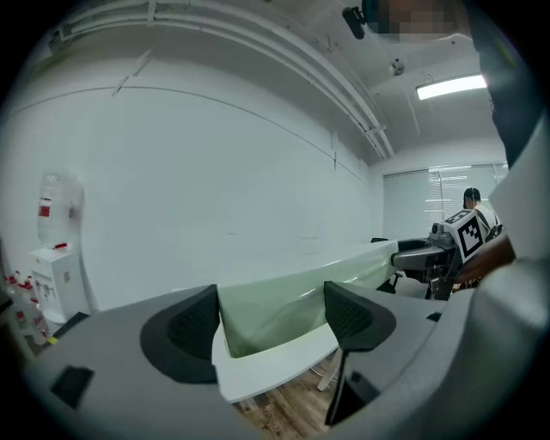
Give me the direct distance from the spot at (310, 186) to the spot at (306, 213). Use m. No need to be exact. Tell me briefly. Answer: About 0.3 m apart.
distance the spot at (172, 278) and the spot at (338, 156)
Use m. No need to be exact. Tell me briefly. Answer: They're about 2.3 m apart.
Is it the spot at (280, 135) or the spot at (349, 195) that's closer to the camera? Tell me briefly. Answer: The spot at (280, 135) is closest.
